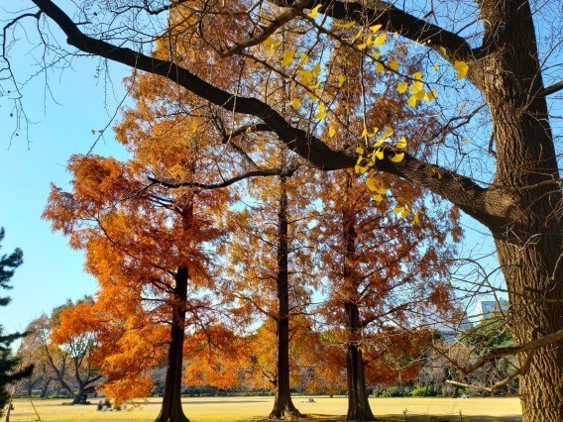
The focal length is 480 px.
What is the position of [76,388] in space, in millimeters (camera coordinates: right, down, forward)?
(-21670, 18835, 50940)

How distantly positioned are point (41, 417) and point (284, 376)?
38.7ft

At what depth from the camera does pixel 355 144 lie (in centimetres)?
430

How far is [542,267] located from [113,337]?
12.0 metres

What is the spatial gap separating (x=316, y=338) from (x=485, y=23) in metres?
12.1

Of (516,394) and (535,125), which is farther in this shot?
(535,125)

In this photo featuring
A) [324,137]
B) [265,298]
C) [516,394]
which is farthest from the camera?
[265,298]

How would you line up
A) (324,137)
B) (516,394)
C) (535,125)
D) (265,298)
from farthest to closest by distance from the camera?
(265,298)
(324,137)
(535,125)
(516,394)

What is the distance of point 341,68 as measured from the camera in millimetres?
3781

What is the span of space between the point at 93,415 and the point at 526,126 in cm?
2098

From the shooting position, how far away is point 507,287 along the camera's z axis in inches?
138

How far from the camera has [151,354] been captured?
13.1 metres

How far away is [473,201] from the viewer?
369 centimetres

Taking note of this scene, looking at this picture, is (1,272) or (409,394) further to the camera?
(409,394)

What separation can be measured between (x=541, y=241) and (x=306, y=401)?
3324 centimetres

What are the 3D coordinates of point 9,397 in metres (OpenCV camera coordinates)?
(-8.09, 5.55, 14.29)

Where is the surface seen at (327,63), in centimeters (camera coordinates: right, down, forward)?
(34, -109, 357)

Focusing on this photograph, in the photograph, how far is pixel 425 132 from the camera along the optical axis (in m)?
4.60

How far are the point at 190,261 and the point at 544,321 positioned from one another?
1027 cm

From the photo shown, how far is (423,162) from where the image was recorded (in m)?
3.83

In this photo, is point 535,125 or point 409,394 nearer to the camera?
point 535,125

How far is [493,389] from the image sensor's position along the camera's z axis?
2716 mm

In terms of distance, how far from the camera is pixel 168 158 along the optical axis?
12316 millimetres
